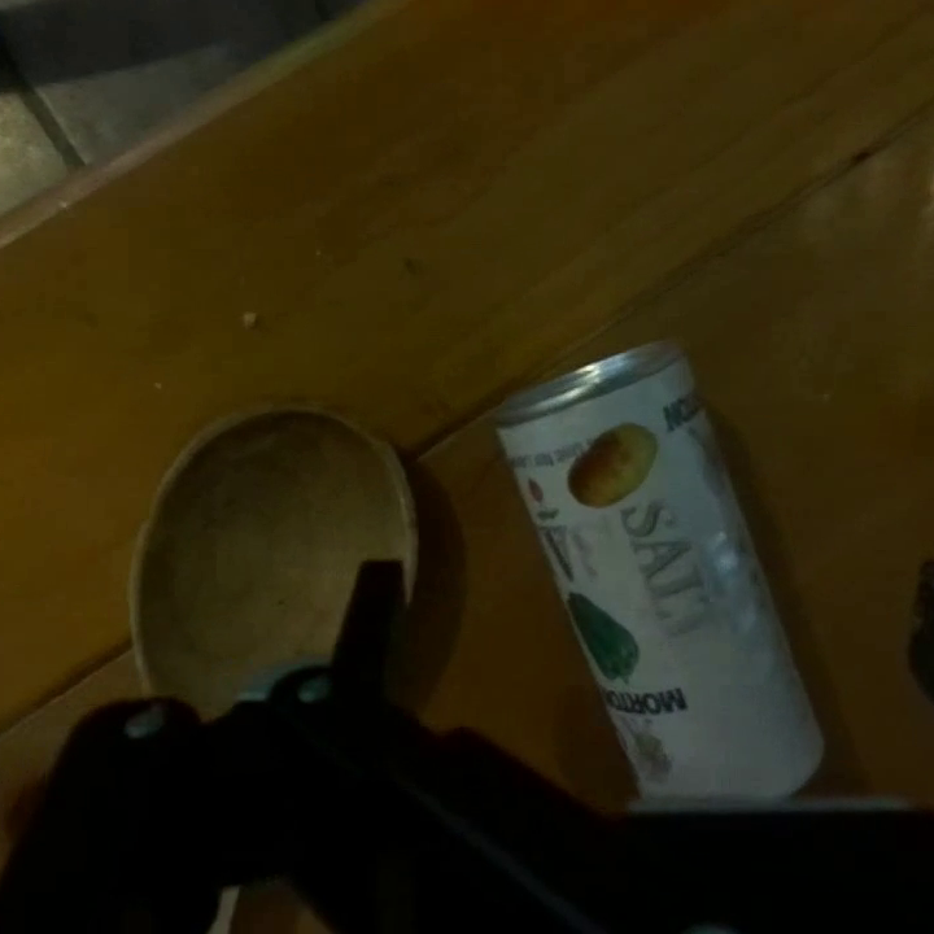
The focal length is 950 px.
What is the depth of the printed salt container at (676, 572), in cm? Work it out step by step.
Physical size ~ 3.8 cm
Opposite edges: (570, 625), (757, 554)
Apparent size = sqrt((757 - 570)**2 + (625 - 554)**2) = 200 px
Distance from the camera = focal length * physical size / apparent size = 950 * 3.8 / 200 = 18.1 cm
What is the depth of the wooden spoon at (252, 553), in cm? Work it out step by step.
Physical size ~ 6.0 cm
Opposite edges: (130, 617), (406, 473)
Apparent size = sqrt((406 - 130)**2 + (617 - 473)**2) = 311 px
Distance from the camera = focal length * physical size / apparent size = 950 * 6.0 / 311 = 18.3 cm
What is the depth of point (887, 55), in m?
0.216
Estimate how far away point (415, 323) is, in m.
0.200
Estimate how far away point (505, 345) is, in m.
0.204
